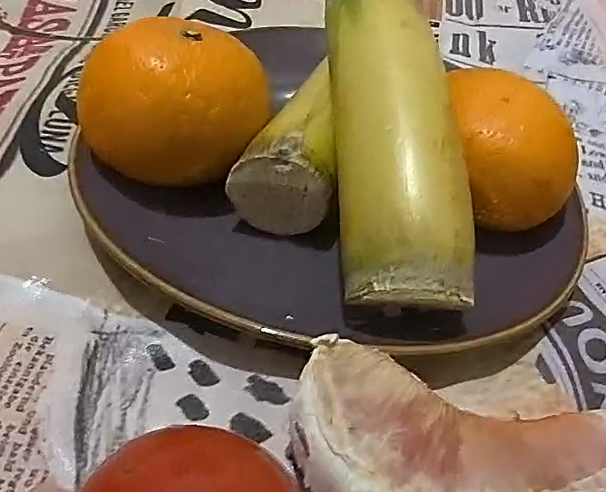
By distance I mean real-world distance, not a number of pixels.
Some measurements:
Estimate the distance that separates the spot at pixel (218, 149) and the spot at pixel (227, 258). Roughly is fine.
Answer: About 4 cm
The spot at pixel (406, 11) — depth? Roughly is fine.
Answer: About 17 cm
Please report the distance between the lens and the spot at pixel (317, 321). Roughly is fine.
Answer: About 15 cm
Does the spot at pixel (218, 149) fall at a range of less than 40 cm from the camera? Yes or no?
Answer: Yes
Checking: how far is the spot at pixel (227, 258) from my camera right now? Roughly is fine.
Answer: About 17 cm
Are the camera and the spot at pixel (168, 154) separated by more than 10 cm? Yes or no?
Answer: Yes
